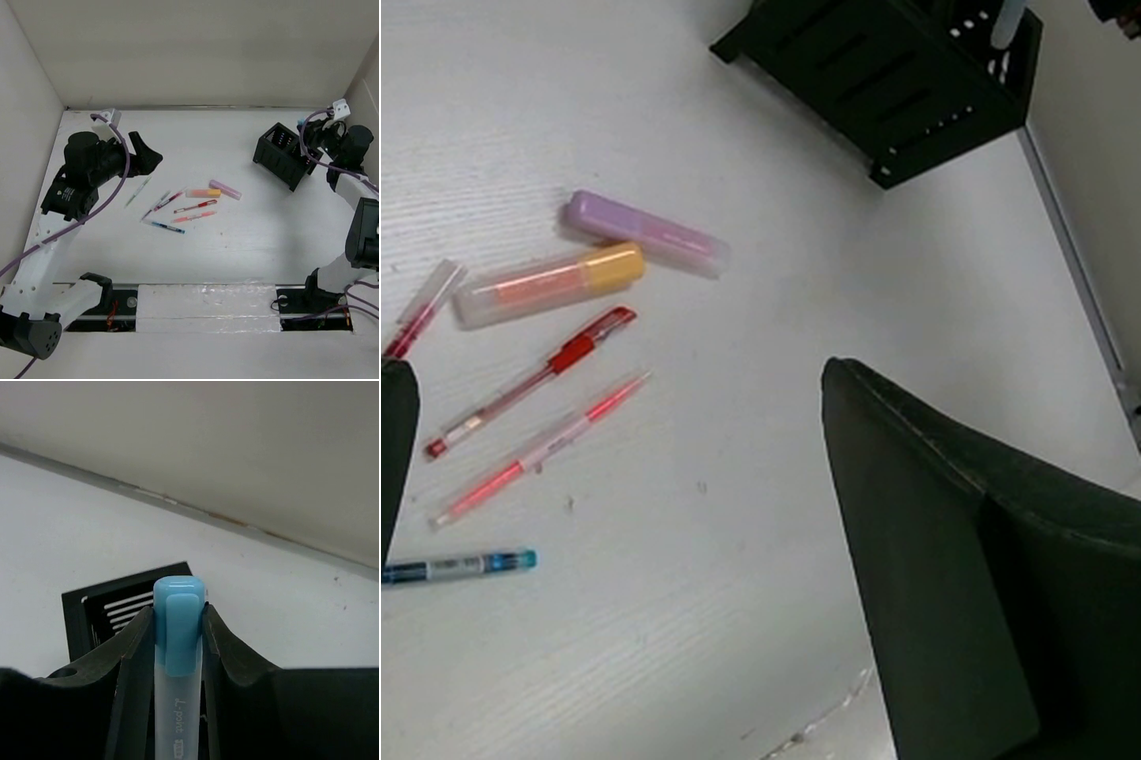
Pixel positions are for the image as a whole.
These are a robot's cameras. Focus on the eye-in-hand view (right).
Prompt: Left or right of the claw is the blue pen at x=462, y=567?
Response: left

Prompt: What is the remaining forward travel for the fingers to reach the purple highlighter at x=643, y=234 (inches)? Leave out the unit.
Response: 10.4

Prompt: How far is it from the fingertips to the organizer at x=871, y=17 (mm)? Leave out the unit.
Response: 439

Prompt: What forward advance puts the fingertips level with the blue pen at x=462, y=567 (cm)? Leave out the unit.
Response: 6.5

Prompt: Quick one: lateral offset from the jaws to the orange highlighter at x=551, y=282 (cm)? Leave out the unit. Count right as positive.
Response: -5.0

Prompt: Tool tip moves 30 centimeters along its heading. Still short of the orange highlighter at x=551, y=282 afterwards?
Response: no

